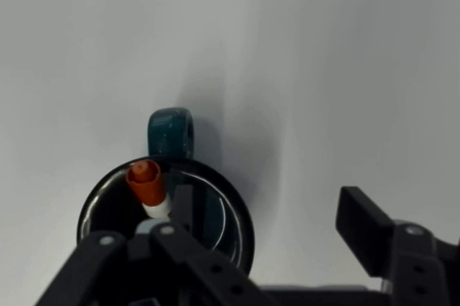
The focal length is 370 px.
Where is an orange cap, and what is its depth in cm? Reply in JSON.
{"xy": [145, 180], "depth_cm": 19.9}
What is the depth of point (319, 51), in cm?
30.2
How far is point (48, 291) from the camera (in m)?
0.09
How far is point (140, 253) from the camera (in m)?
0.12
